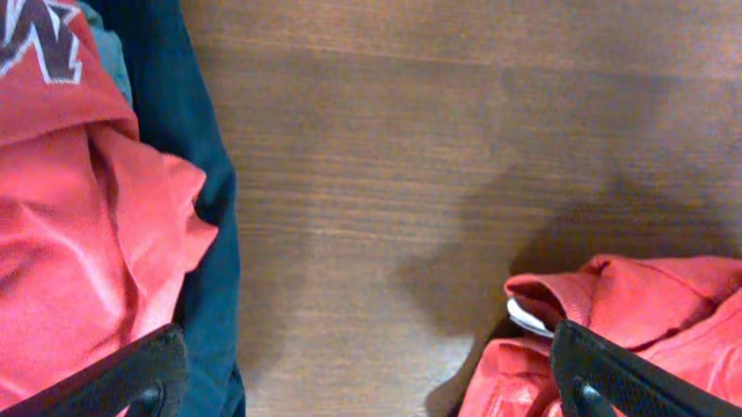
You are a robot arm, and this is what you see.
From the gripper's fingertips, is the cloth @ (661, 305) at most 10 centimeters away in a straight line? Yes or no? Answer: No.
Is the black garment @ (174, 109) out of reach for the gripper fingertips if they can only go 34 centimeters in a straight line? Yes or no? Answer: No.
